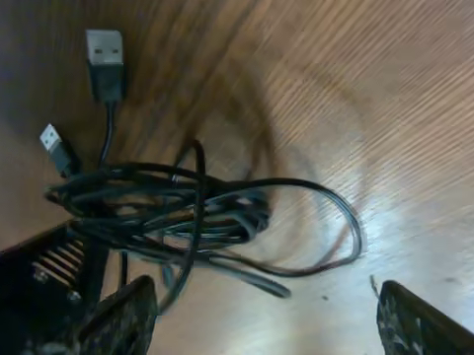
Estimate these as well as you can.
What's the large USB plug at (105, 48)'s width?
1.5 cm.
what depth is the smaller plug at (53, 138) at
(A) 18.9 cm (B) 5.8 cm (C) 8.6 cm (D) 12.7 cm
A
So how long's the large USB plug at (105, 48)?
(A) 3.3 cm (B) 1.0 cm (C) 1.9 cm
A
how far away is the smaller plug at (53, 138) from the large USB plug at (105, 48)
(A) 8.6 cm (B) 14.8 cm
A
